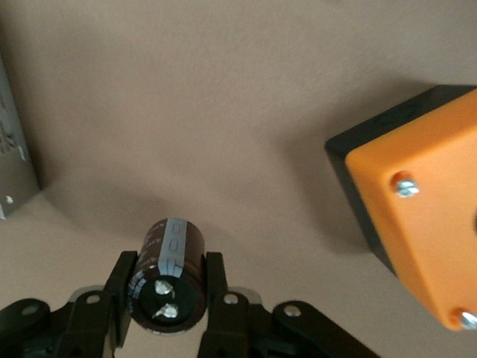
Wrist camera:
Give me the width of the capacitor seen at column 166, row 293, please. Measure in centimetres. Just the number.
2.7
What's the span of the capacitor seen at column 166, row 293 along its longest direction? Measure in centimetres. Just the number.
4.7
